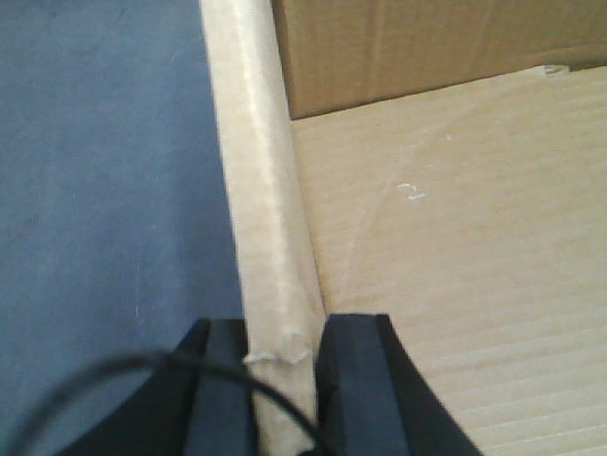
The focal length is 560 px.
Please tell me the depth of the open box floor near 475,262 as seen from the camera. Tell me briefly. Roughly 29.4 centimetres from the viewpoint.
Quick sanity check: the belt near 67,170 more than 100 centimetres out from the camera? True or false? False.
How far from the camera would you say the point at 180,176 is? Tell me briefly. Maybe 57.0 centimetres.
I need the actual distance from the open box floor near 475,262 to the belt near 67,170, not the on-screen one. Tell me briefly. Around 45.0 centimetres, point to point.
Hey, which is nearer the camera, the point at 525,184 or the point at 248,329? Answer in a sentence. The nearer one is the point at 248,329.
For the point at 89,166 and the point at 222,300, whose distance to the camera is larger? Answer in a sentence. The point at 89,166 is further away.
